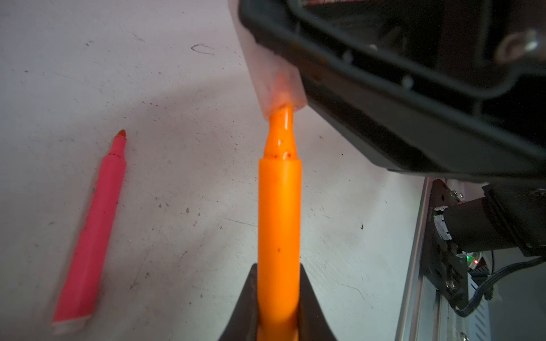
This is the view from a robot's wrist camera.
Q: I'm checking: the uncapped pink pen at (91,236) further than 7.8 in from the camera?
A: No.
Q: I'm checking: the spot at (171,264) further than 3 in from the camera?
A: Yes.
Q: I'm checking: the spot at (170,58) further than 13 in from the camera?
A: No.
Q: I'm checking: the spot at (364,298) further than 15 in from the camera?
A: No.
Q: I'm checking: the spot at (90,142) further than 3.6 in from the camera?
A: Yes.
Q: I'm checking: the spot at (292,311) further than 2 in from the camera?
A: Yes.
